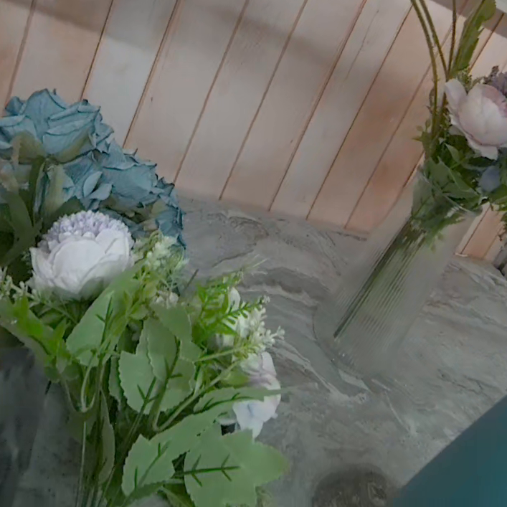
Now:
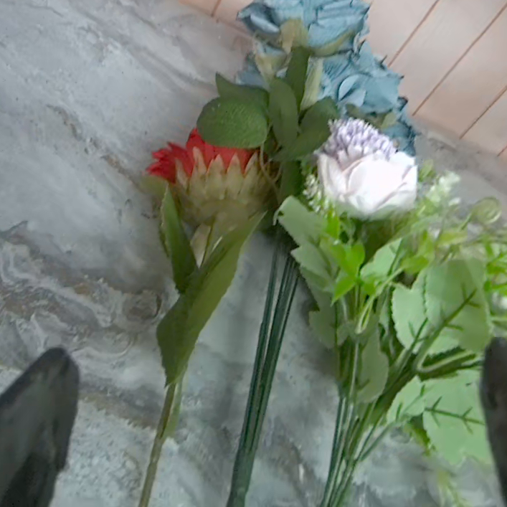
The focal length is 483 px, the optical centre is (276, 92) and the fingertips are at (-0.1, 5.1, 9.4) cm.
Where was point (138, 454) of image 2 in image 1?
out of view
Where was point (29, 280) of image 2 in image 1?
out of view
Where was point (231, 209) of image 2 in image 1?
out of view
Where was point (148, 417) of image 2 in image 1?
out of view
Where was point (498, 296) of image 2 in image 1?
[219, 336]
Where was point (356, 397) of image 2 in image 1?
[101, 482]
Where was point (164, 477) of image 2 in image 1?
out of view
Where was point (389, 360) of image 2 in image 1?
[117, 429]
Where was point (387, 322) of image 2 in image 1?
[118, 393]
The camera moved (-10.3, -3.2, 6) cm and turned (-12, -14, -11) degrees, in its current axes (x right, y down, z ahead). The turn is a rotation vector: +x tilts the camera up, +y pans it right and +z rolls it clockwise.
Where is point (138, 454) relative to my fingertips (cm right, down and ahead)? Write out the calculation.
Same point in image 1: out of view, so can't triangulate
Depth by eye ~ 24.2 cm
Right of the camera ~ -6.9 cm
Down from the camera ~ 17.0 cm
Offset = (right, down, depth) - fingertips = (-6.9, 17.0, 24.2) - (-0.1, 5.1, 9.4) = (-6.8, 11.9, 14.8) cm
Between the fingers? no
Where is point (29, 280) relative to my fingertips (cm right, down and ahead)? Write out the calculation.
Same point in image 1: out of view, so can't triangulate
Depth by eye ~ 26.9 cm
Right of the camera ~ -13.8 cm
Down from the camera ~ 9.8 cm
Offset = (right, down, depth) - fingertips = (-13.8, 9.8, 26.9) - (-0.1, 5.1, 9.4) = (-13.7, 4.7, 17.5) cm
Between the fingers? no
